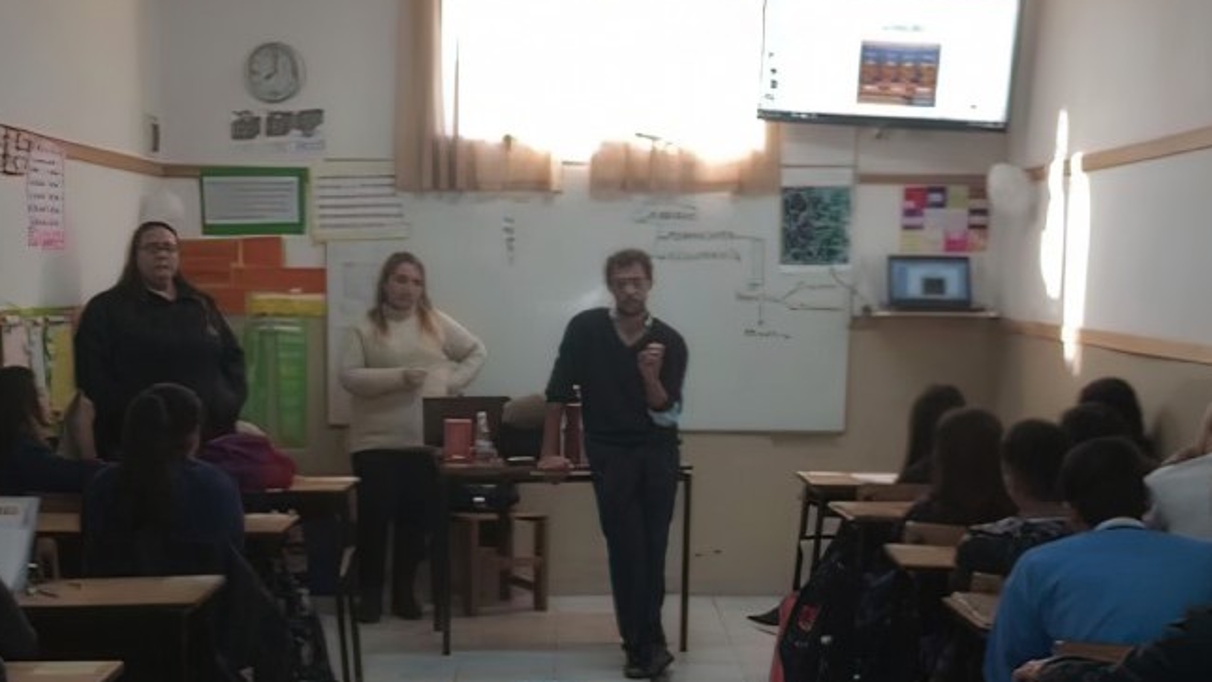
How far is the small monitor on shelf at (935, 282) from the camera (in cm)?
675.0
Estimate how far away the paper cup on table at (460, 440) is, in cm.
574.4
